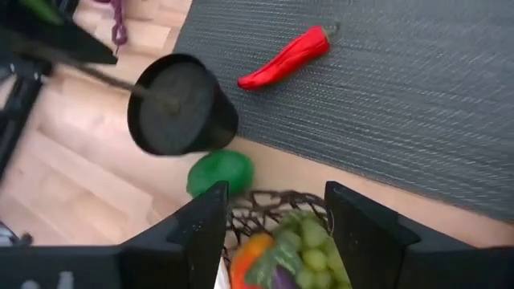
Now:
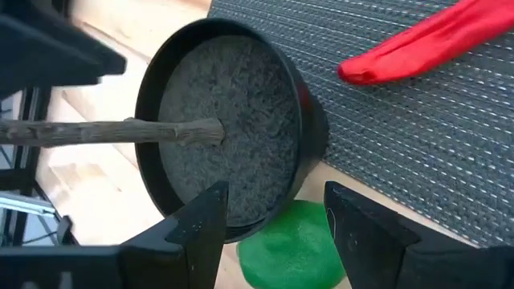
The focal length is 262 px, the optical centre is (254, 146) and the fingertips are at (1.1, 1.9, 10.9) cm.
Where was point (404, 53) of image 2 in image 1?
[265, 73]
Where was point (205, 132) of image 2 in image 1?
[167, 105]
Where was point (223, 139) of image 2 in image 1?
[179, 110]
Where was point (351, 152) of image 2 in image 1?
[251, 127]
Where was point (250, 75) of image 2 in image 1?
[193, 81]
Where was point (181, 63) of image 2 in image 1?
[159, 75]
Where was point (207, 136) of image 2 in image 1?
[168, 107]
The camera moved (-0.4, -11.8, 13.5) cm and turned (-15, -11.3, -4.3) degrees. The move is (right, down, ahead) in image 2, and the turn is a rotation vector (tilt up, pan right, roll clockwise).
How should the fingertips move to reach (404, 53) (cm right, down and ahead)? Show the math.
In image 1: (265, 73)
Lens distortion: small
With the camera's turn undone = (265, 73) rotated by (15, 11.3, 4.3) degrees = (332, -10)
Shift in x = 332 - 404 = -72 px
Pixels from centre = 332 - 254 = 78 px
Depth = (focal length * move right - pixels from centre * move ahead) / shift = (262 * (-0.4) - 78 * 13.5) / (-72) = (-104.8 - 1053) / (-72) = -1157.8 / (-72) = 16.1 cm
Right of the camera: about 9.4 cm
Down from the camera: about -5.8 cm
From the fingertips = (right, down, depth) - fingertips = (9.4, -5.8, 16.1) - (1.1, 1.9, 10.9) = (8.3, -7.7, 5.2) cm
Between the fingers? no
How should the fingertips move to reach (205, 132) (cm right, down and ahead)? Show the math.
In image 1: (167, 105)
Lens distortion: small
With the camera's turn undone = (167, 105) rotated by (15, 11.3, 4.3) degrees = (223, 29)
Shift in y = 29 - 132 = -103 px
Pixels from centre = 29 - 146 = -117 px
Depth = (focal length * move down - pixels from centre * move ahead) / shift = (262 * (-11.8) - (-117) * 13.5) / (-103) = (-3091.6 - (-1579.5)) / (-103) = -1512.1 / (-103) = 14.7 cm
Right of the camera = (x - centre x) * depth / focal length = (205 - 254) * 14.7 / 262 = -2.7 cm
Down from the camera = (y - centre y) * depth / focal length = (132 - 146) * 14.7 / 262 = -0.8 cm
From the fingertips = (right, down, depth) - fingertips = (-2.7, -0.8, 14.7) - (1.1, 1.9, 10.9) = (-3.8, -2.7, 3.8) cm
Between the fingers? no
